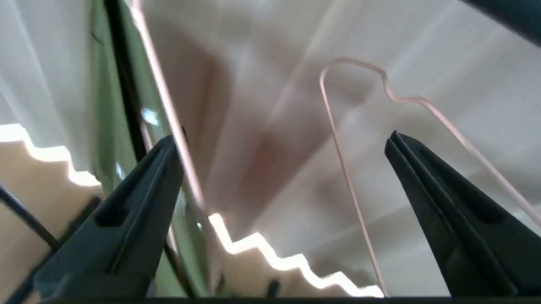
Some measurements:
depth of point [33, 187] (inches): 34.3
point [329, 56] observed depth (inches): 14.5
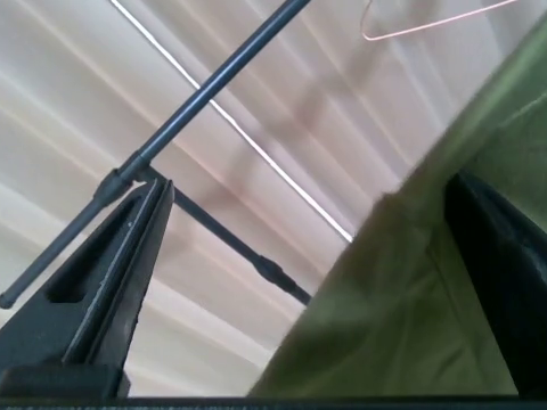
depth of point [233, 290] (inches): 35.3
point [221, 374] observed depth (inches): 40.2
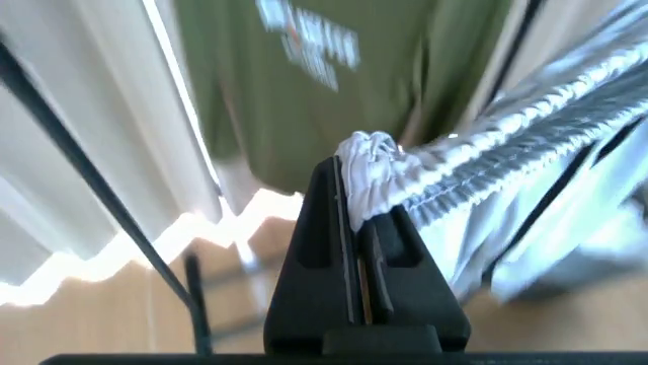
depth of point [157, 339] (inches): 33.7
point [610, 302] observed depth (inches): 37.0
